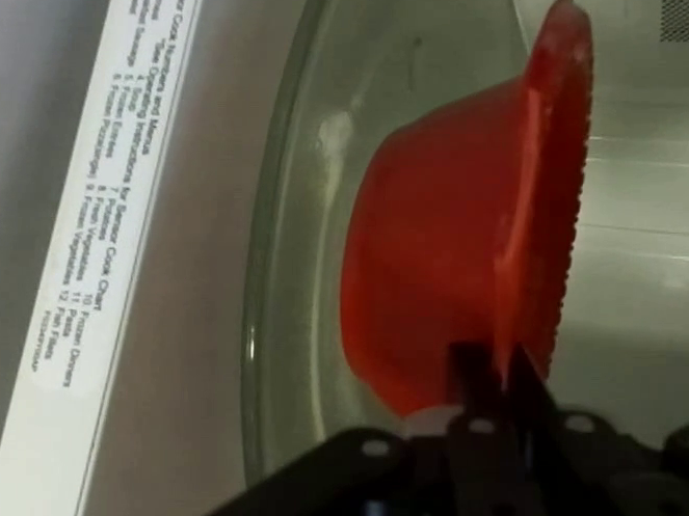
> Looking at this photo, what's the depth of the red bowl near (418, 250)? Report lengths in centimetres.
17.6 cm
> Find the depth of the surface at (152, 311). Report lengths in centimetres.
21.5 cm
> Depth-wise, which is further back, the surface at (584, 206) or the surface at (33, 153)?
The surface at (584, 206)
> The surface at (326, 355) is how far from the camera? Report lengths in centimetres.
29.3 cm
> Need depth of the surface at (187, 325) from the camera. Report lengths in centimetres.
22.9 cm
> I want to know how far the surface at (210, 218) is from the camera. Report lengths in centimetres.
23.3 cm
